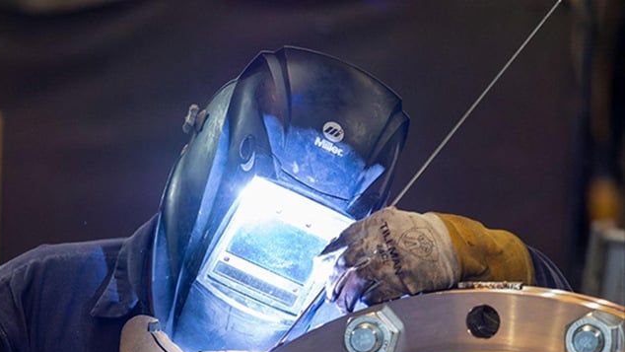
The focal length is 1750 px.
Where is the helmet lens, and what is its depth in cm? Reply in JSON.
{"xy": [270, 251], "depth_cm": 187.2}
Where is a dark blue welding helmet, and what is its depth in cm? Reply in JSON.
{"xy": [267, 195], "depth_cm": 188.2}
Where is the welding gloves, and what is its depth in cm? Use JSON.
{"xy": [418, 257], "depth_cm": 157.5}
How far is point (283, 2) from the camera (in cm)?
278.4
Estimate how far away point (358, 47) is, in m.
2.78
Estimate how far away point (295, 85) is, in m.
1.91
